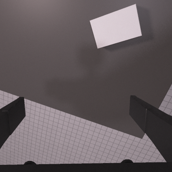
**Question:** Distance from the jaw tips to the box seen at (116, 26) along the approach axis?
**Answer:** 239 millimeters.

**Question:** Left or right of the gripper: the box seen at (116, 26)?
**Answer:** Right.

